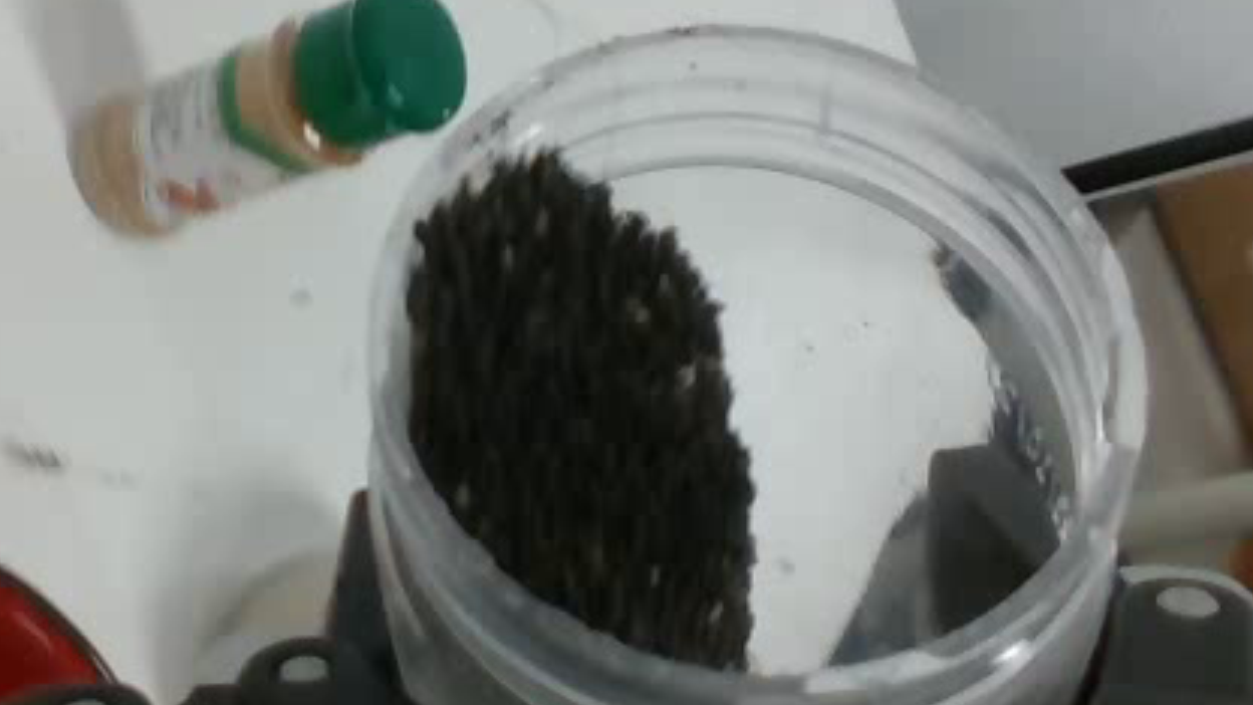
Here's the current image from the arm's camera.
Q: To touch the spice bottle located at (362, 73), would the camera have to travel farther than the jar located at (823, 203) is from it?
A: Yes
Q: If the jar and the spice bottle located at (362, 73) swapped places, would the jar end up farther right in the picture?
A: No
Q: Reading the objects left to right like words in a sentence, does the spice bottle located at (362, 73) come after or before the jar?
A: Before
